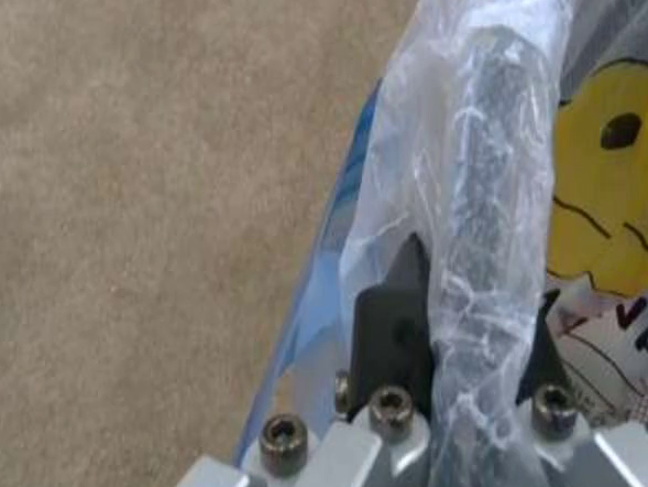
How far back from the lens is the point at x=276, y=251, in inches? 21.0 in
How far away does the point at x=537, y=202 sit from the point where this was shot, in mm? 99 mm
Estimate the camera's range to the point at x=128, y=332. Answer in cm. 48.7 cm
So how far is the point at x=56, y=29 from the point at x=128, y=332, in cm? 34.5 cm
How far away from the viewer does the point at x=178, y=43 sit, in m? 0.681 m
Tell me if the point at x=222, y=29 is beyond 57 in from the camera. no
